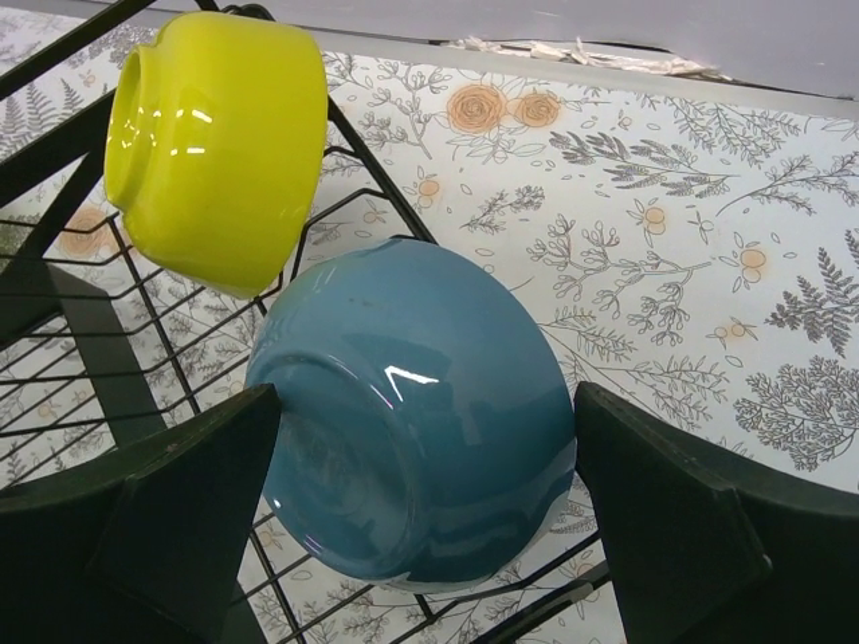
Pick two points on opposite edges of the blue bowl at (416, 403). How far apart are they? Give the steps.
True size ≈ 10.0 cm
Edges: (385, 241), (438, 590)
Size in the image = sqrt((438 - 385)^2 + (590 - 241)^2) = 353 px
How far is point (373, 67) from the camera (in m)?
0.374
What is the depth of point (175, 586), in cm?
8.8
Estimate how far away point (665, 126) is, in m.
0.324
